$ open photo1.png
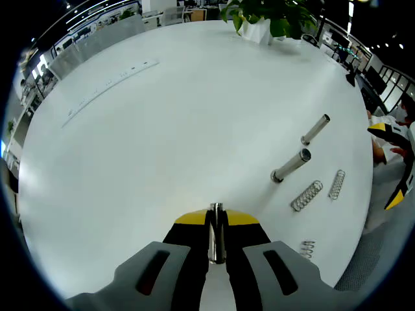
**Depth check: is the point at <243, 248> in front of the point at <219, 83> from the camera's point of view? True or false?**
True.

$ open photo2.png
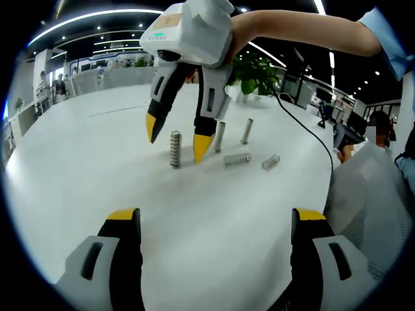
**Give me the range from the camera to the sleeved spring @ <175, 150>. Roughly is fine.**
Roughly 0.19 m.

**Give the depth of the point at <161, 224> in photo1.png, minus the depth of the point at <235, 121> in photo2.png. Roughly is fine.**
-0.32 m.

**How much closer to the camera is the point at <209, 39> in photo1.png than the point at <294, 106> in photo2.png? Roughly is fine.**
0.91 m.

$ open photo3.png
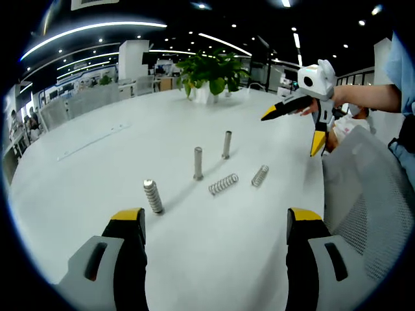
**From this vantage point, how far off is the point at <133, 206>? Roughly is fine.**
Roughly 0.17 m.

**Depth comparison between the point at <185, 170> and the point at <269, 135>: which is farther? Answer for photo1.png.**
The point at <269, 135>.

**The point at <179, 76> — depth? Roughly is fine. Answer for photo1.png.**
Roughly 0.24 m.

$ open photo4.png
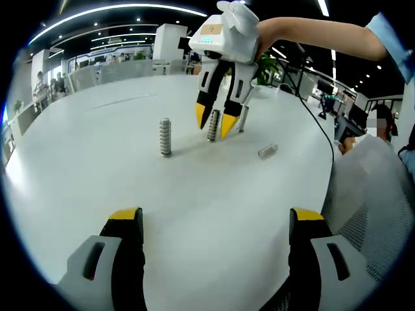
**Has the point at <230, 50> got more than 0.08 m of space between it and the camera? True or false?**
True.

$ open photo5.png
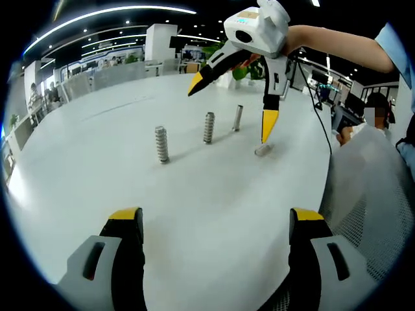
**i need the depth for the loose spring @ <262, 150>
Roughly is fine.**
Roughly 0.25 m.

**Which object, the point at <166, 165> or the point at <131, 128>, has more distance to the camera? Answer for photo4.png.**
The point at <131, 128>.

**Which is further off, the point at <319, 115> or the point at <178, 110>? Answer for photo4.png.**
The point at <319, 115>.

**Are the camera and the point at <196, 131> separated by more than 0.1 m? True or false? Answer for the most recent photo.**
True.

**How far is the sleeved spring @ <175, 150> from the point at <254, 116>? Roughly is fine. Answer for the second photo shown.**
Roughly 0.44 m.

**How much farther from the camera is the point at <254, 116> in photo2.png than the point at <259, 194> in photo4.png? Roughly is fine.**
0.36 m.

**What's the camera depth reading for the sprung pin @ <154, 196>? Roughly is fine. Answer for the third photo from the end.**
Roughly 0.15 m.

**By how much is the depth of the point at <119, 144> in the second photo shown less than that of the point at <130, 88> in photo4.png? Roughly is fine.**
0.31 m.

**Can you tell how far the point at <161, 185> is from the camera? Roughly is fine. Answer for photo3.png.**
Roughly 0.21 m.

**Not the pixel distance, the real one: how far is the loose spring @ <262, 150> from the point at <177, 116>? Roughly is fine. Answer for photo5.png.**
Roughly 0.22 m.

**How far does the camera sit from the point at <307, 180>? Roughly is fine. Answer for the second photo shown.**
Roughly 0.24 m.

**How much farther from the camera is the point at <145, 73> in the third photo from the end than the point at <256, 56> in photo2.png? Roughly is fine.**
3.60 m.

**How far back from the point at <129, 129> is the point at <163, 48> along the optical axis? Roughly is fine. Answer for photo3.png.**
Roughly 3.99 m.

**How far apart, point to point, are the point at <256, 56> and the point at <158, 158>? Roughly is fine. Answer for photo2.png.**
Roughly 0.67 m.

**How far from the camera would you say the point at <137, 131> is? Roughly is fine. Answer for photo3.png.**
Roughly 0.38 m.

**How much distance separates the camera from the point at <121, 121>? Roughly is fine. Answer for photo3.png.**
Roughly 0.46 m.

